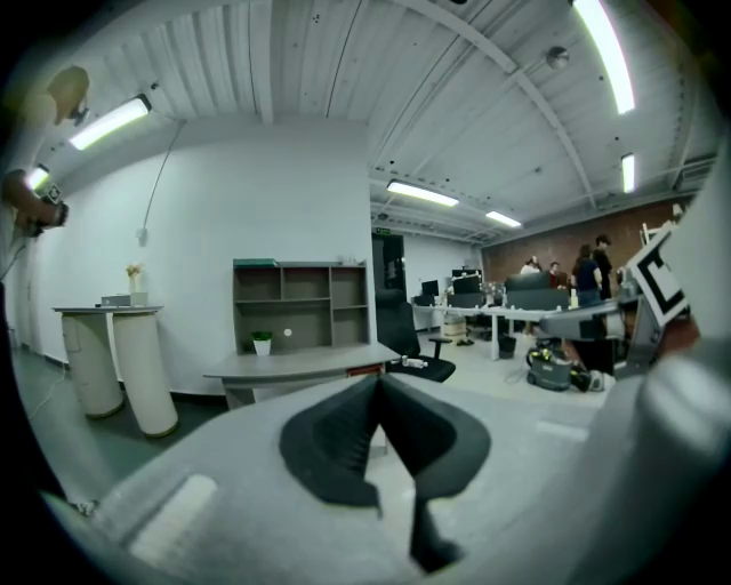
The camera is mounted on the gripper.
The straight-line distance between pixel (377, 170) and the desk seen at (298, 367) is 2.6 metres.
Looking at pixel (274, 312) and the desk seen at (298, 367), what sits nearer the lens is the desk seen at (298, 367).
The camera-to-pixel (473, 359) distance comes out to 2.3 metres.
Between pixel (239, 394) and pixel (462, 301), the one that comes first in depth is pixel (239, 394).
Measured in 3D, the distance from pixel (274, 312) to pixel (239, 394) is 0.6 metres.
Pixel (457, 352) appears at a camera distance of 2.7 metres.
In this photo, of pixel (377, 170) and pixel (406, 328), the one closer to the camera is pixel (406, 328).
